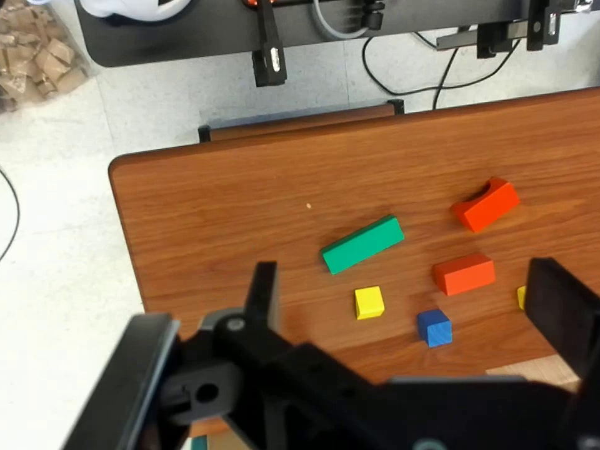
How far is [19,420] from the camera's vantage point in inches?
53.59

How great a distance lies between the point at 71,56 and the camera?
108.7cm

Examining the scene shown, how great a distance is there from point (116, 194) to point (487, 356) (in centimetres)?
49.9

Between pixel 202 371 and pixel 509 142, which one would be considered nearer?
pixel 202 371

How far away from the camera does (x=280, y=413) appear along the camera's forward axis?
96 mm

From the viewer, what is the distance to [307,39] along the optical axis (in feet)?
1.489

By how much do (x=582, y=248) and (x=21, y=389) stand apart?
1434mm

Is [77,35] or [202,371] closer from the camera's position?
[202,371]

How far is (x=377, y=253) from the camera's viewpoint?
533 millimetres

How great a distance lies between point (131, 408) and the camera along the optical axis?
8.4 cm

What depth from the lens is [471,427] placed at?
80mm

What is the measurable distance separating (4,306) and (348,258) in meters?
1.124

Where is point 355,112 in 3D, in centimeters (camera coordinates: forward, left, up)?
(115.4, -14.2, 28.4)

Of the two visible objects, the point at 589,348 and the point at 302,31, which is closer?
the point at 589,348

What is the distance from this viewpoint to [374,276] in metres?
0.542

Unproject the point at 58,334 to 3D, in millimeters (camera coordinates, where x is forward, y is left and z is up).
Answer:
(1299, 657, -300)

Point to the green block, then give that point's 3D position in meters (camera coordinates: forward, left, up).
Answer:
(363, 244), at (0.515, -0.072, -0.022)

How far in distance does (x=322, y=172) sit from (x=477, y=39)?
0.270 meters
